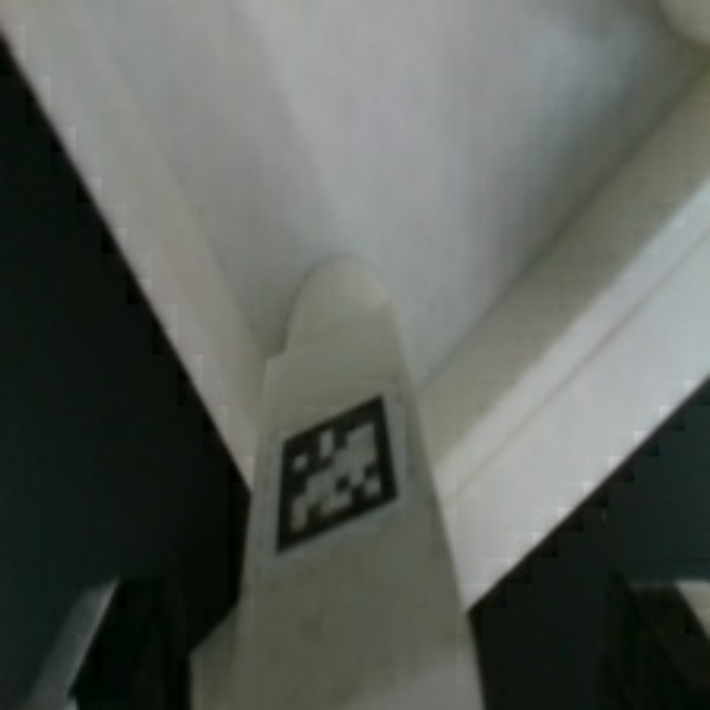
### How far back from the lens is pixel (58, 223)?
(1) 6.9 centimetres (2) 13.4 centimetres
2

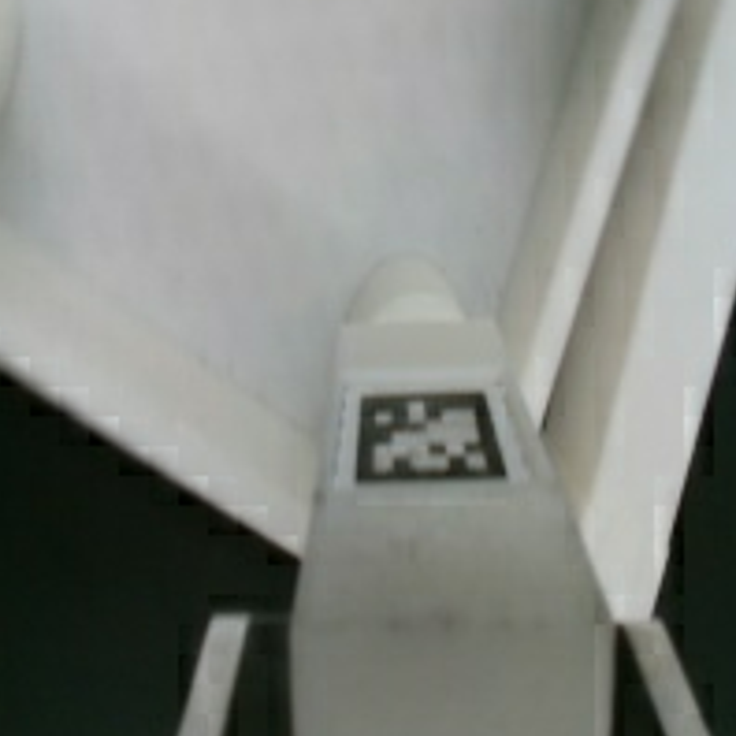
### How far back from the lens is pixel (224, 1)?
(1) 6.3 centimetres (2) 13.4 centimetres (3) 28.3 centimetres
2

